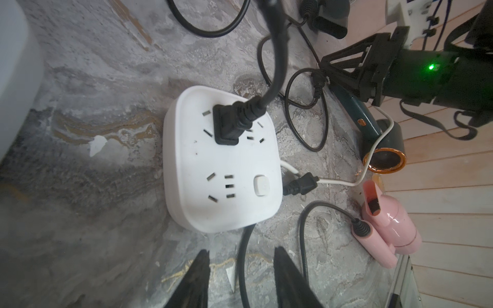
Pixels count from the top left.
- Please determine whether the loose black plug at column 302, row 184 exceeds 9 cm in straight-line distance from the gripper's fingertips. Return JSON.
- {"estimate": true}
- Determine whether the white square plastic power strip at column 224, row 164 lies to the right or left of the gripper in image coordinates. Return JSON.
- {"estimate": "left"}
- So if the arm pushes the gripper 6 cm forward, do the fingertips end up past the white square plastic power strip at column 224, row 164 or not? Return JSON.
- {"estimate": true}
- Should the gripper go down or up in the frame to narrow its gap to the white square plastic power strip at column 224, row 164? Return JSON.
- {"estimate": "up"}
